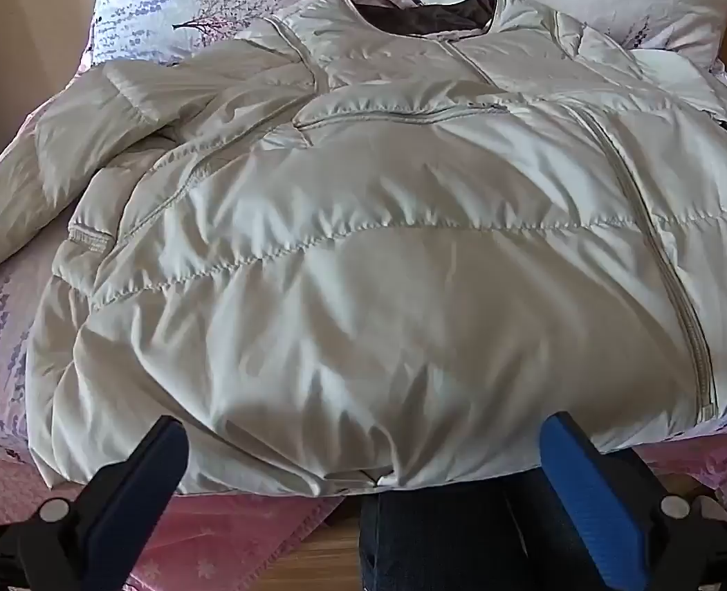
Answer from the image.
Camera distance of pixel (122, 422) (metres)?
about 0.126 m
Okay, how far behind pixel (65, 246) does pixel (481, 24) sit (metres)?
about 0.247 m
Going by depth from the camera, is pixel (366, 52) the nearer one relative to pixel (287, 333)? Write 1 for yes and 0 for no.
0
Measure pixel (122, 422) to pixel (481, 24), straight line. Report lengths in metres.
about 0.544 m
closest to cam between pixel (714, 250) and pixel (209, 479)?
pixel (209, 479)
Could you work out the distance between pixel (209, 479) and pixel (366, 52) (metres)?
about 0.404 m
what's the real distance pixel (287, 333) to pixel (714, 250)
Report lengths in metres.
about 0.207 m
